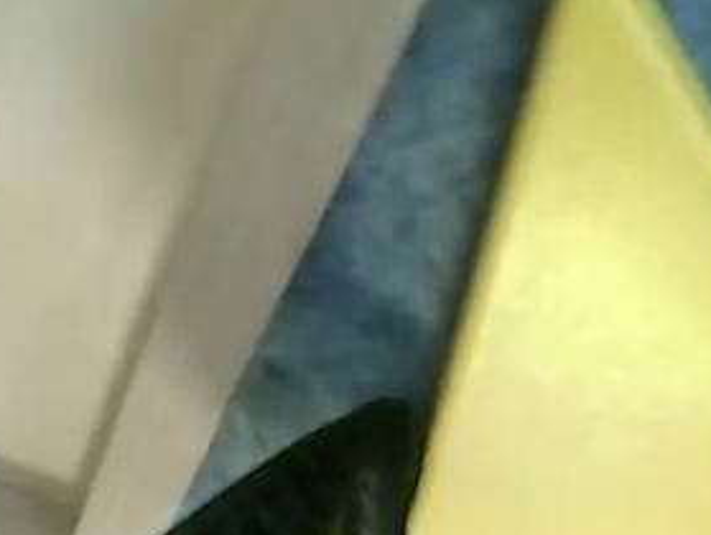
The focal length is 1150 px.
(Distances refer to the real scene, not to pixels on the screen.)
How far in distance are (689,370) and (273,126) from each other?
0.140ft

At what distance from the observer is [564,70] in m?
0.088

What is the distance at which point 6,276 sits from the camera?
120 mm

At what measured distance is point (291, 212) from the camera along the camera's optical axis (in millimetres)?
99

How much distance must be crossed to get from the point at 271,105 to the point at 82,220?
29mm

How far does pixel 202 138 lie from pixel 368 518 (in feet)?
0.129

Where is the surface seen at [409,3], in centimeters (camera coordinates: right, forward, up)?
(0.4, 8.4, 2.0)

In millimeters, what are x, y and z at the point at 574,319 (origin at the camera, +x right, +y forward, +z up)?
(19, 101, -5)

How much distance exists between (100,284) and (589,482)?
0.052 m

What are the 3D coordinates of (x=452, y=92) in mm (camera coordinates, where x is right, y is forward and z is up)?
(8, 98, 15)

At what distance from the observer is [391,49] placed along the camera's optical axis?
87 mm

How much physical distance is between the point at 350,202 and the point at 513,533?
38mm

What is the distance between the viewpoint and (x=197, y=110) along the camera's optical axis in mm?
103

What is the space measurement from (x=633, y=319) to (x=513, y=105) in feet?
0.071

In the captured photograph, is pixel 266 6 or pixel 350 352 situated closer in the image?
pixel 266 6

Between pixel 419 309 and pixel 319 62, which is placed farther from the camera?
pixel 419 309

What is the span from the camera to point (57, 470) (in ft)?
0.442

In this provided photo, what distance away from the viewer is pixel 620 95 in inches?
3.48

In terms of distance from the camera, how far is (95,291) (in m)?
0.118

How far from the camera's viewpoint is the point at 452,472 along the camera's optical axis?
113 millimetres

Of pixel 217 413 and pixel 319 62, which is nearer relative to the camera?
pixel 319 62
